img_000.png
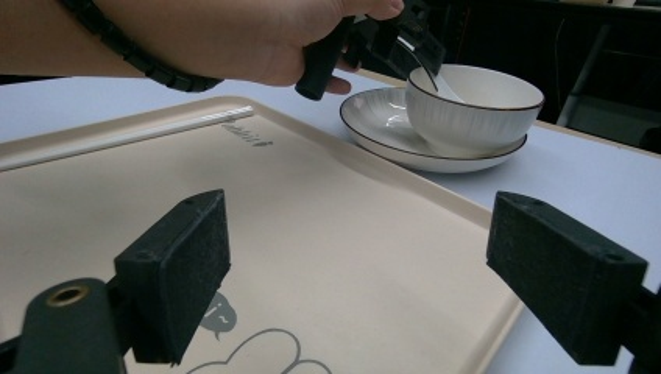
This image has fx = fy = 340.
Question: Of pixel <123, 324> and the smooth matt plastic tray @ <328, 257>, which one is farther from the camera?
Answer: smooth matt plastic tray @ <328, 257>

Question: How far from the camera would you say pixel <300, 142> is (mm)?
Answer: 349

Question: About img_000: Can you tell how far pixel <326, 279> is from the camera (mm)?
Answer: 198

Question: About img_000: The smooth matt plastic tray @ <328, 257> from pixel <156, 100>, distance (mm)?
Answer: 355

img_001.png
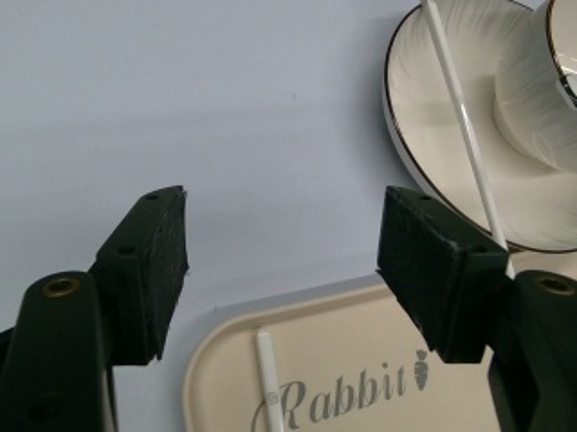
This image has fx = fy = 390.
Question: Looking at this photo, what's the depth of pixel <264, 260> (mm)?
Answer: 209

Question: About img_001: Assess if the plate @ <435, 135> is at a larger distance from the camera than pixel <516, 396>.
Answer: yes

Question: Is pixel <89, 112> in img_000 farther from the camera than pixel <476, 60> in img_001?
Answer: yes

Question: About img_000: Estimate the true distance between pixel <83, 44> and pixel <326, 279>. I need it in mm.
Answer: 196

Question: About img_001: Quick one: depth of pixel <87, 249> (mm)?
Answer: 183

